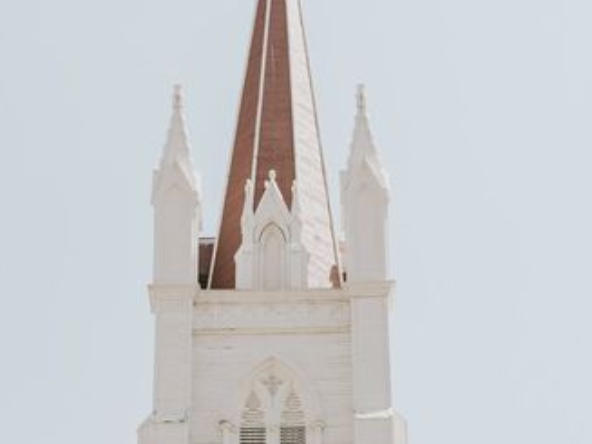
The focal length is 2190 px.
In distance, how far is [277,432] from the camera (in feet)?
137

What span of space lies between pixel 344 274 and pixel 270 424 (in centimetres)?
432

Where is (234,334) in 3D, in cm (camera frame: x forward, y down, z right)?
(4244, 218, -119)

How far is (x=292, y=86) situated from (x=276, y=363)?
7466 millimetres

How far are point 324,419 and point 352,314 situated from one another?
7.06 ft

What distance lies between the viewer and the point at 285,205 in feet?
146

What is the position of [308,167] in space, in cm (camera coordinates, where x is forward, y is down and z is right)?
(4580, -114, 26)

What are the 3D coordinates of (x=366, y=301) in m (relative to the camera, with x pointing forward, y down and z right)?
(42.37, 1.54, 1.37)

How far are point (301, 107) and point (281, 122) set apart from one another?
2.58 ft

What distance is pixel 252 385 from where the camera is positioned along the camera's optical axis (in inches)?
1654

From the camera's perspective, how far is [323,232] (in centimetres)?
4499

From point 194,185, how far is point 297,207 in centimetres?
214

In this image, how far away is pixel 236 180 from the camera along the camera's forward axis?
150 feet

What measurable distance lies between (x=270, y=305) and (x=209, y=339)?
1406 millimetres

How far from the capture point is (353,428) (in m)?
41.3

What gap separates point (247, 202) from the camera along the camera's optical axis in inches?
1749

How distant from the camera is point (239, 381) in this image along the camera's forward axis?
1652 inches

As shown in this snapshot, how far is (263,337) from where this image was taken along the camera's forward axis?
42.5 m
